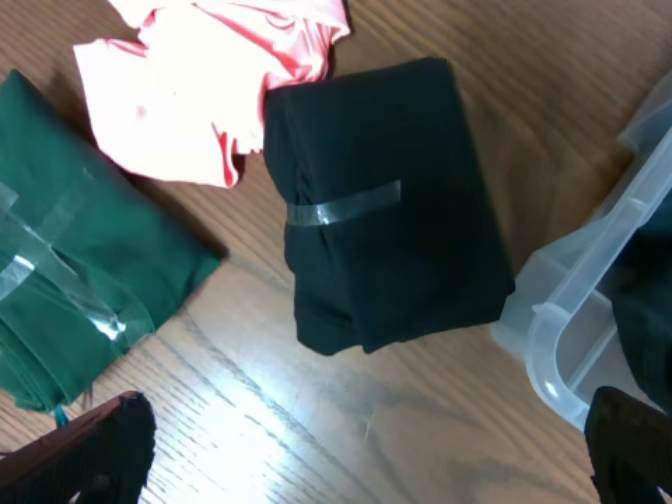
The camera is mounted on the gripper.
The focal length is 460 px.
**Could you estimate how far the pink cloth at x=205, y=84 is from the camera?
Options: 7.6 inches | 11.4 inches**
11.4 inches

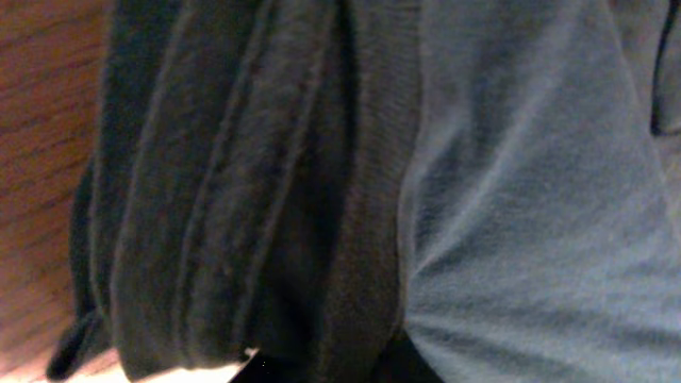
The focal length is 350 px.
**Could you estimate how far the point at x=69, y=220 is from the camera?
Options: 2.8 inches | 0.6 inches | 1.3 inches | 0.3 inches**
2.8 inches

